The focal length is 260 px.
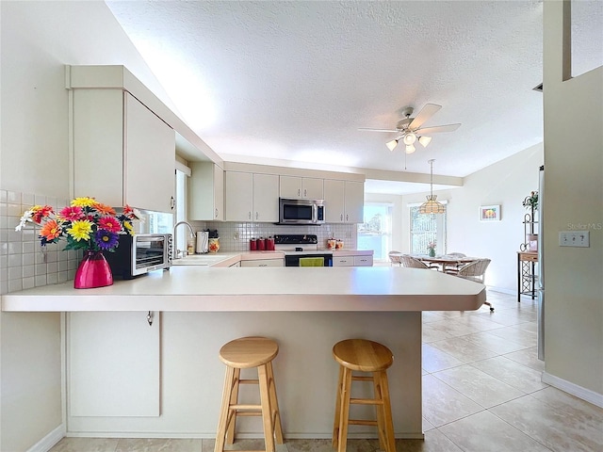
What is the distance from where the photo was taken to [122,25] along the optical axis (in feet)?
6.11

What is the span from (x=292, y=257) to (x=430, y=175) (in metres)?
3.88

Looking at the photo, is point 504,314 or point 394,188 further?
point 394,188

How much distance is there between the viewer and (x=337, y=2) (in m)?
1.81

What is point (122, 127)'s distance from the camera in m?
1.47

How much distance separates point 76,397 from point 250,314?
1.10 metres

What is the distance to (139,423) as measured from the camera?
149cm

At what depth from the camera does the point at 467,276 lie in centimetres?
395

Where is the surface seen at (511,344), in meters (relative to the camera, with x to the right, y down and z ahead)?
(2.24, 1.27, 2.76)

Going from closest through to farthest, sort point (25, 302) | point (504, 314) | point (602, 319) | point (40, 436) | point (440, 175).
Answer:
1. point (25, 302)
2. point (40, 436)
3. point (602, 319)
4. point (504, 314)
5. point (440, 175)

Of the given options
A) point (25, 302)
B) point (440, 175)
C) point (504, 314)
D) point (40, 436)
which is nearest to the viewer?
point (25, 302)

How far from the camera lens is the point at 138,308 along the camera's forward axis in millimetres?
1083

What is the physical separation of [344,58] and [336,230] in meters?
2.88

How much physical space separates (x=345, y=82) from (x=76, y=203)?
8.11ft

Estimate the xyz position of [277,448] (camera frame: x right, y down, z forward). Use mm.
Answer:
(-134, 1242, 1435)

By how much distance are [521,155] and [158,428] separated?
6429 mm

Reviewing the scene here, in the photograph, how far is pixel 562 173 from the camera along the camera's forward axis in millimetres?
1946

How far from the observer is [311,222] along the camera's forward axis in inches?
166

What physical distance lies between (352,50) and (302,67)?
0.46 metres

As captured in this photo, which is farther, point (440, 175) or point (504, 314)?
point (440, 175)

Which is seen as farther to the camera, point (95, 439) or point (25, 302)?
point (95, 439)

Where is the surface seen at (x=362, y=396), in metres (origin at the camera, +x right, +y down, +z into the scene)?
(0.36, 1.00, 1.51)

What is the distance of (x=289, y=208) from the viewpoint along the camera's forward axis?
13.3ft
